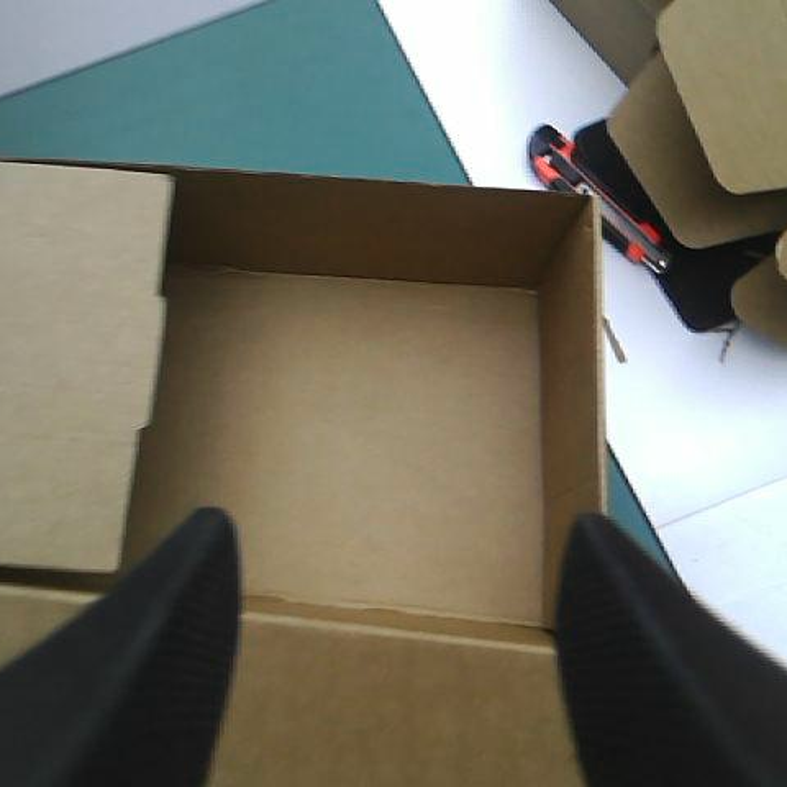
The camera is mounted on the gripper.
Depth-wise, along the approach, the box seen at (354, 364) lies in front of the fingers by 299 millimeters.
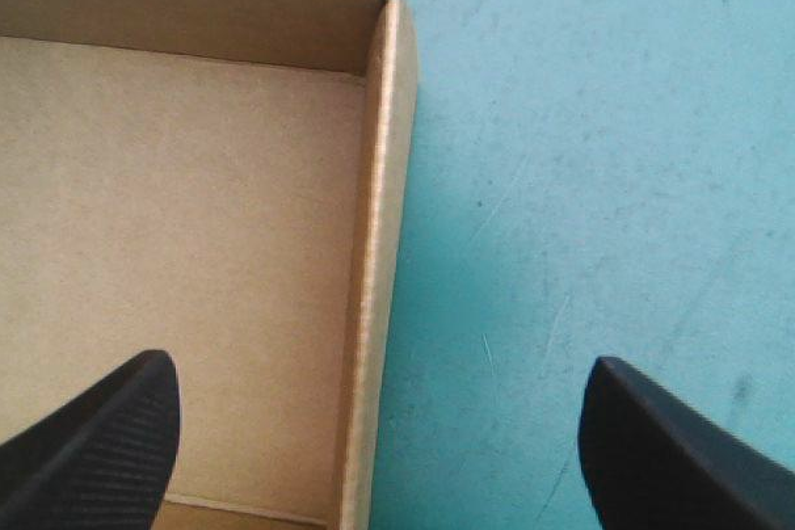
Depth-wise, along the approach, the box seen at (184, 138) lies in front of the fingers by 149 millimeters.
